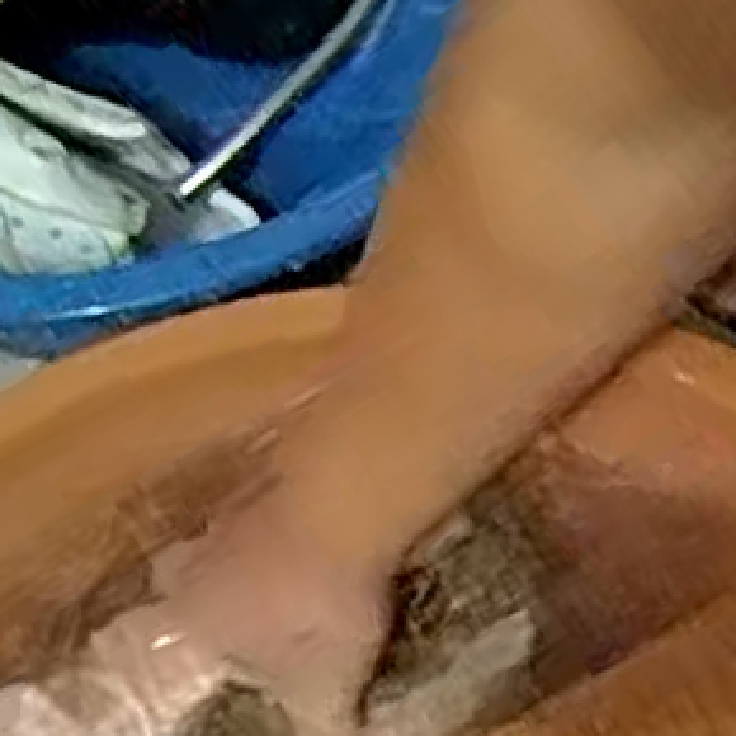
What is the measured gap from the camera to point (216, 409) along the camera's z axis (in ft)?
1.932

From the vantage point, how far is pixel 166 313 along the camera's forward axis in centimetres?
59.9

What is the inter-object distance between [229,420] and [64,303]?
95 mm

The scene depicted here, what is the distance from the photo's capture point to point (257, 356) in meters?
0.590

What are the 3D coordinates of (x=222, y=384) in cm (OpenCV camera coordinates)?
(-5.6, 0.6, 58.9)

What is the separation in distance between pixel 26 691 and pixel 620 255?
0.297 meters

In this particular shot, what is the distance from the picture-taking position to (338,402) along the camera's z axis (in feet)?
1.932

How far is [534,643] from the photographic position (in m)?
0.540

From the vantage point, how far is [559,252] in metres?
0.346

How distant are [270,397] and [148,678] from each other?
116 millimetres

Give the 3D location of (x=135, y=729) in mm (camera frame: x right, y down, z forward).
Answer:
(-79, 123, 530)

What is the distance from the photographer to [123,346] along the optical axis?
588mm

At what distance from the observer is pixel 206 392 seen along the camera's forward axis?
0.589 meters

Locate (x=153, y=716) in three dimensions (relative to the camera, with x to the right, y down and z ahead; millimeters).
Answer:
(-74, 119, 532)

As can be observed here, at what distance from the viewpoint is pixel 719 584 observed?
1.752ft

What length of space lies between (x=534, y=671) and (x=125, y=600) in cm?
15.0
